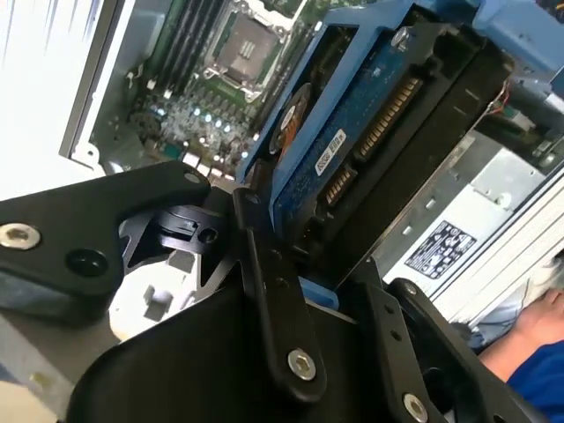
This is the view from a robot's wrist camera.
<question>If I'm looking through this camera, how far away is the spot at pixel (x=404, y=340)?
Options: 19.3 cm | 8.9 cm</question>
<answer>8.9 cm</answer>
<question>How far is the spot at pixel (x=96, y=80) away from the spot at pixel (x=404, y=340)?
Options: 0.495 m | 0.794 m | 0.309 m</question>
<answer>0.309 m</answer>
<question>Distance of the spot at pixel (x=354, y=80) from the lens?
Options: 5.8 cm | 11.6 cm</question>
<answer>11.6 cm</answer>
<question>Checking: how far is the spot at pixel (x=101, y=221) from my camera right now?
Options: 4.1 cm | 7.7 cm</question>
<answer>7.7 cm</answer>
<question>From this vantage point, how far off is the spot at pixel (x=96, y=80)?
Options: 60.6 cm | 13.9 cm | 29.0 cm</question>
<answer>29.0 cm</answer>
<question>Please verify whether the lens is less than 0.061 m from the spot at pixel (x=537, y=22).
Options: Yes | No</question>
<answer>No</answer>
